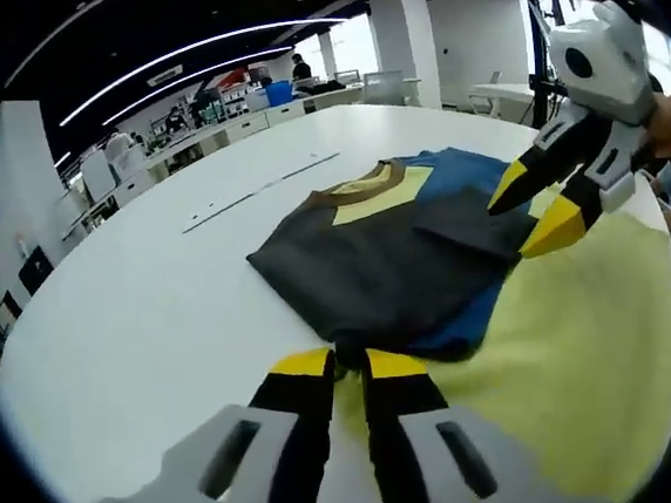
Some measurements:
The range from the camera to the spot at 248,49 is four hundred fifty-three centimetres.
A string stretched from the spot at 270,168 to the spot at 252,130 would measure one hundred eighty-seven centimetres.
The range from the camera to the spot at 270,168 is forty-two centimetres.
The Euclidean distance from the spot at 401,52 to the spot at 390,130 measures four hundred fifteen centimetres.
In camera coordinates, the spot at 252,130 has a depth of one hundred ninety-three centimetres.
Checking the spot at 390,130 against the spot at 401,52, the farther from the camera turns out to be the spot at 401,52.
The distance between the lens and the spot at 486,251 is sixteen centimetres.
